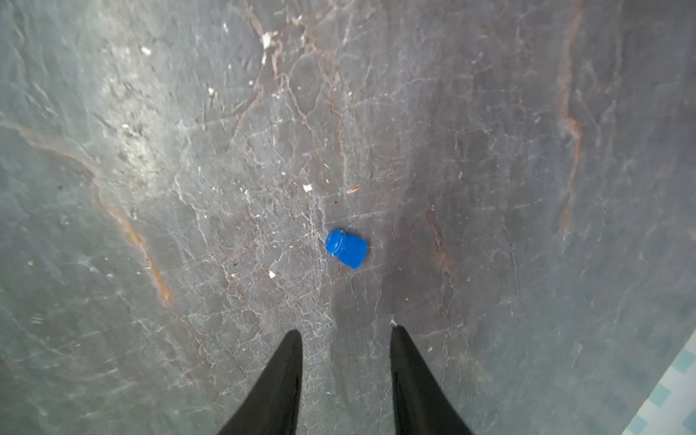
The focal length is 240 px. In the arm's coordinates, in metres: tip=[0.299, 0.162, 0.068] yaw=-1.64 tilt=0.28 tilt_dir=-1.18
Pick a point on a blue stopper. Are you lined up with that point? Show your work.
Blue stopper: at (346, 247)
Spot straight below the gripper: (319, 267)
Offset right in the image ≈ 0.015 m
Offset up in the image ≈ 0.013 m
Image right, in the arm's axes = (cos(yaw), sin(yaw)) = (cos(-1.64), sin(-1.64)) = (-0.069, -0.998)
Image up, in the arm's axes = (-sin(yaw), cos(yaw)) = (0.998, -0.069)
Move = offset right · image right + offset up · image up = 0.015 · (-0.069, -0.998) + 0.013 · (0.998, -0.069) = (0.012, -0.016) m
Target = tip + move = (0.299, 0.162) + (0.012, -0.016) = (0.311, 0.146) m
Length of the move = √(0.012² + (-0.016)²) = 0.02000 m
Lined up (within 0.02 m)? 0.02000 ≥ 0.02, so no
